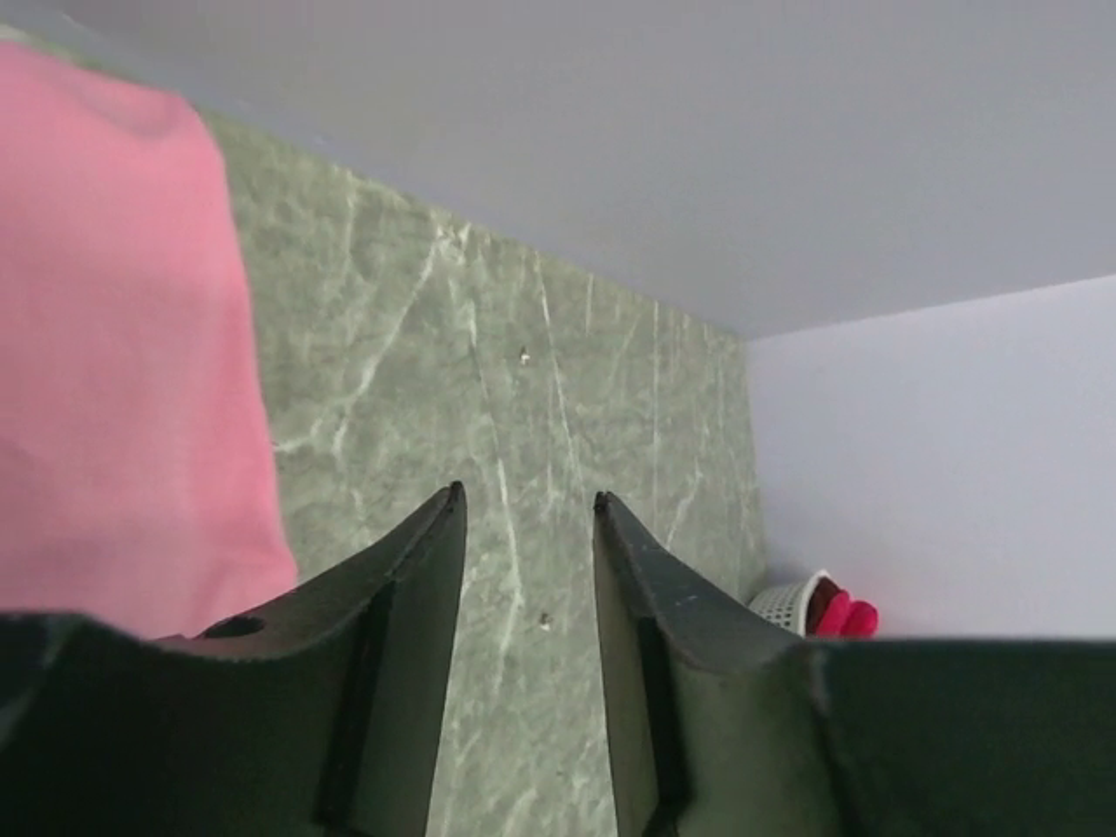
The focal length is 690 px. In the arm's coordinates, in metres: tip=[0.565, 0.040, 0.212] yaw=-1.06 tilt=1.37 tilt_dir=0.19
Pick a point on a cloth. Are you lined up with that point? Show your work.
Cloth: at (142, 523)
Where the gripper would land if lowered vertically: (151, 546)
Offset right in the image ≈ -0.005 m
Offset up in the image ≈ 0.007 m
Image right, in the arm's axes = (cos(yaw), sin(yaw)) = (cos(-1.06), sin(-1.06)) = (0.489, -0.872)
Image up, in the arm's axes = (-sin(yaw), cos(yaw)) = (0.872, 0.489)
Move = offset right · image right + offset up · image up = -0.005 · (0.489, -0.872) + 0.007 · (0.872, 0.489) = (0.004, 0.008) m
Target = tip + move = (0.565, 0.040) + (0.004, 0.008) = (0.569, 0.048) m
Length of the move = √(0.004² + 0.008²) = 0.009 m
Lined up (within 0.02 m)? 0.009 < 0.02, so yes
